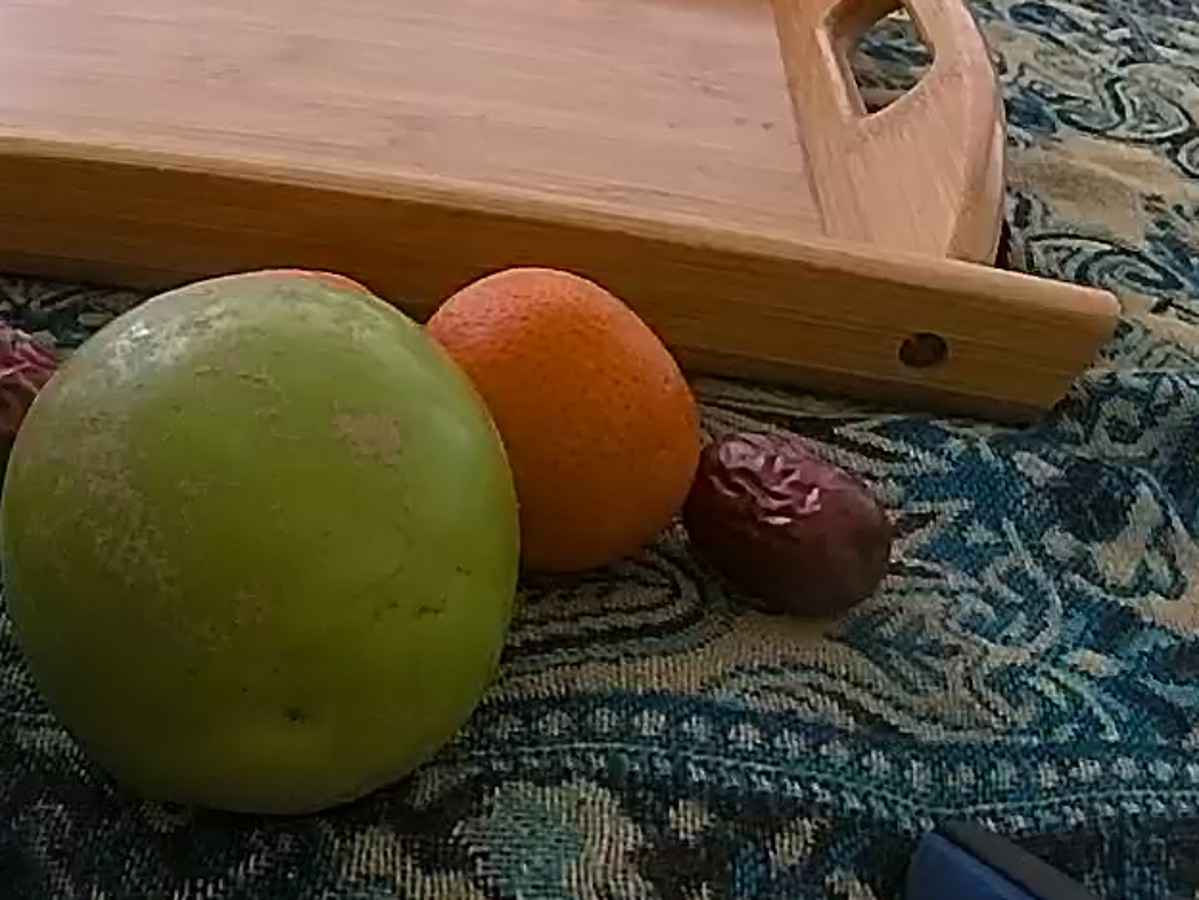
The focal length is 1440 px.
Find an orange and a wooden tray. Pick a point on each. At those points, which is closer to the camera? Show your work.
Orange: pixel (587, 398), depth ≈ 17.1 cm
Wooden tray: pixel (141, 68), depth ≈ 30.4 cm
Comparison: 17.1 < 30.4
Closer: orange
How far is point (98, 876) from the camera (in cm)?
14.4
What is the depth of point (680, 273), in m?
0.218
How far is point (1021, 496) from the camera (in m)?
0.197
